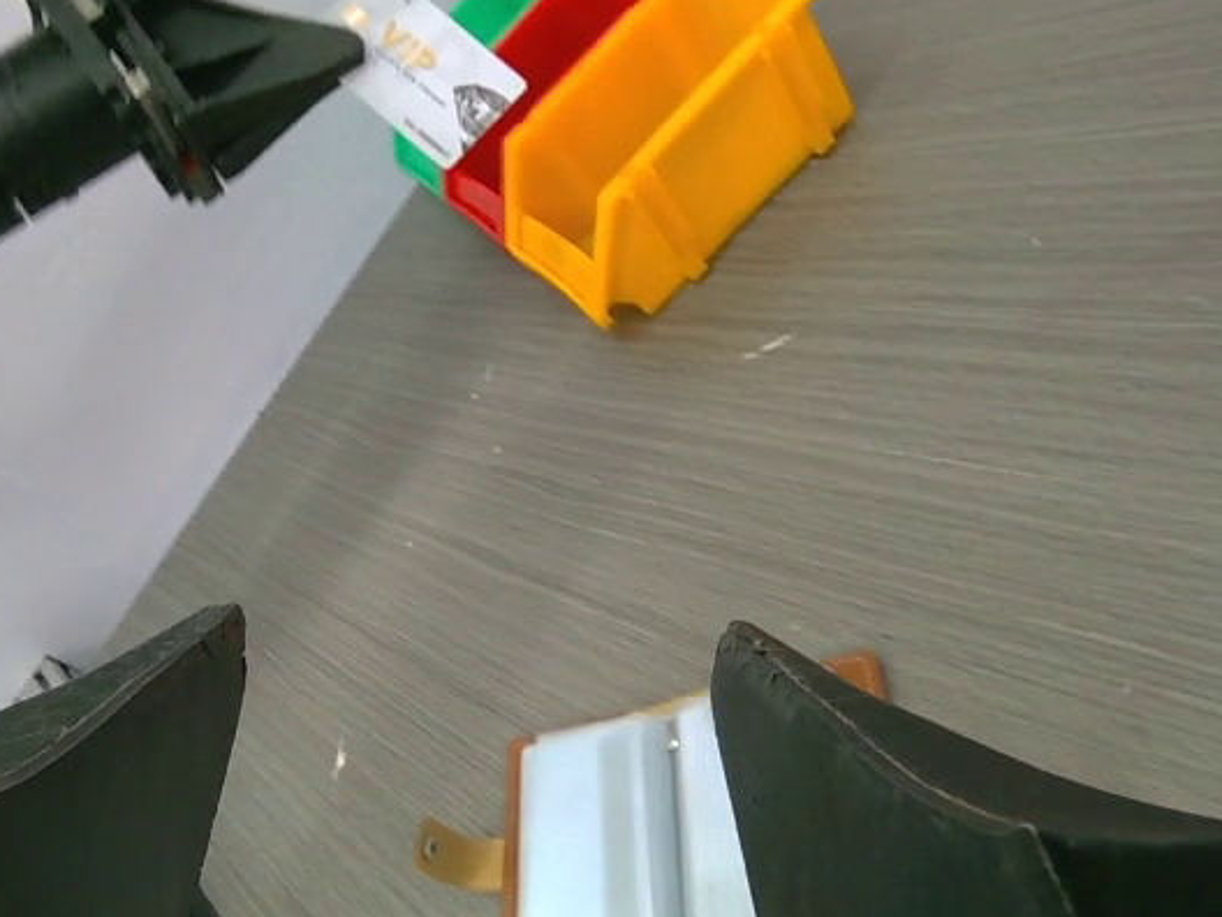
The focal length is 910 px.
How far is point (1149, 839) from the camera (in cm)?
5.8
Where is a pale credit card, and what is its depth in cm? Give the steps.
Position in the image: (431, 79)
Edge pixels: (375, 111), (453, 22)
Apparent size = sqrt((453 - 375)**2 + (111 - 22)**2) = 118 px
True size ~ 5.2 cm
Depth = focal length * true size / apparent size = 910 * 5.2 / 118 = 40.1 cm
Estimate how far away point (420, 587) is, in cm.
49.1
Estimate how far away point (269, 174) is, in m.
0.741
